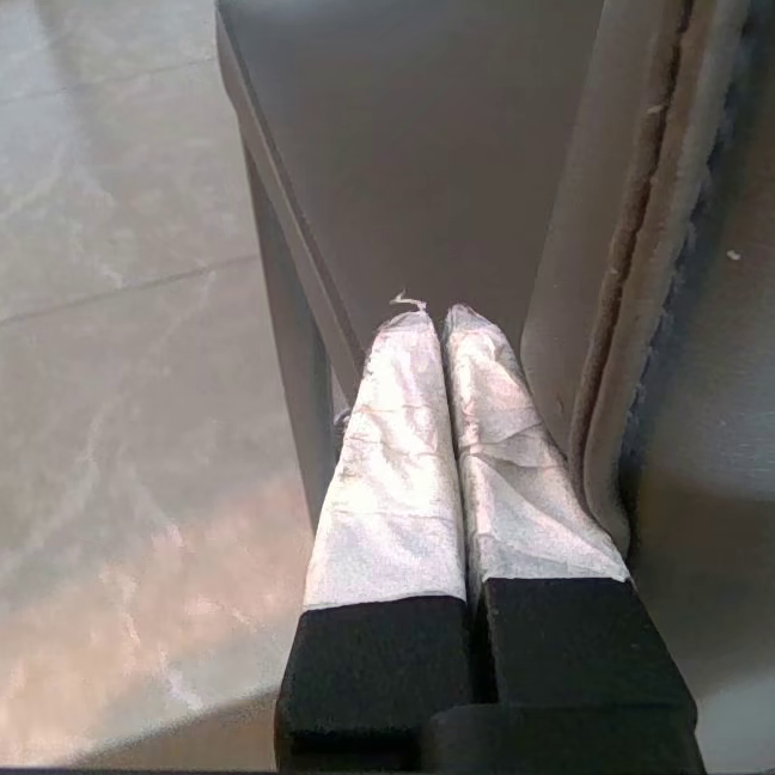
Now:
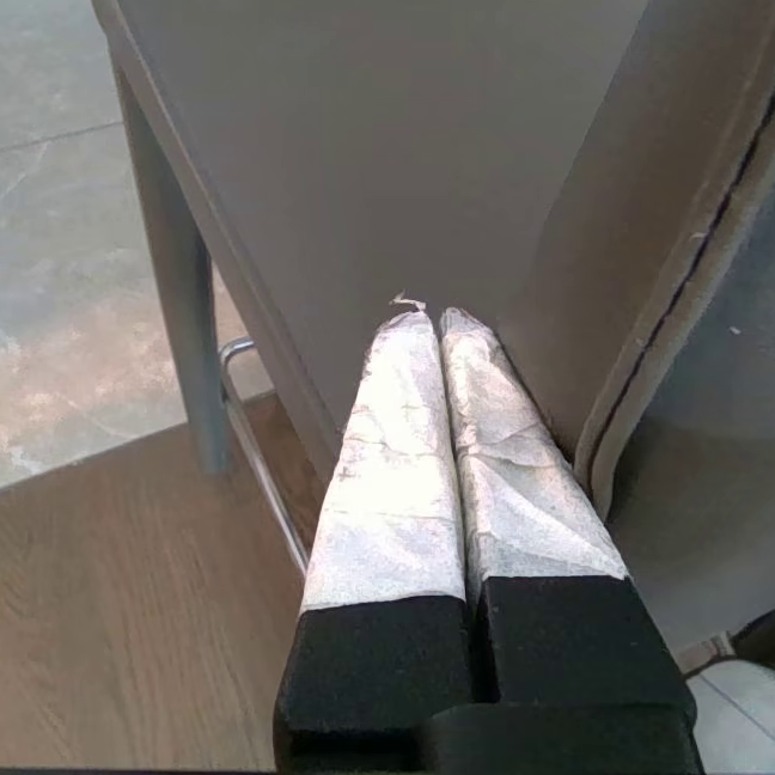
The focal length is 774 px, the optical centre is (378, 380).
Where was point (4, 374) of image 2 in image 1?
[164, 571]
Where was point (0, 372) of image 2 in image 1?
[160, 567]
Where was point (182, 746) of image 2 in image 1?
out of view
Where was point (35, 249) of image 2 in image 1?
[200, 405]
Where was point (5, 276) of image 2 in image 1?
[168, 439]
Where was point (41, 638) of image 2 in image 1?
out of view
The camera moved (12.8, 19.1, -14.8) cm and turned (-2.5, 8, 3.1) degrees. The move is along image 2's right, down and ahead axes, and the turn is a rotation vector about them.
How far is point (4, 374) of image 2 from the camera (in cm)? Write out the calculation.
Same point in image 1: (164, 571)
Lens distortion: small
Without the rotation = (164, 571) rotated by (2.5, -8, -3.1) degrees = (56, 559)
Shift in y = 559 - 374 = 185 px
Pixels from centre = 559 - 380 = 179 px
Depth = (focal length * move down - pixels from centre * move ahead) / shift = (774 * 19.1 - 179 * (-14.8)) / 185 = (14783.4 - (-2649.2)) / 185 = 17432.6 / 185 = 94.2 cm
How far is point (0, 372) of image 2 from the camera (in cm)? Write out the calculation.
Same point in image 1: (160, 567)
Lens distortion: small
Without the rotation = (160, 567) rotated by (2.5, -8, -3.1) degrees = (51, 555)
Shift in y = 555 - 372 = 183 px
Pixels from centre = 555 - 380 = 175 px
Depth = (focal length * move down - pixels from centre * move ahead) / shift = (774 * 19.1 - 175 * (-14.8)) / 183 = (14783.4 - (-2590)) / 183 = 17373.4 / 183 = 94.9 cm
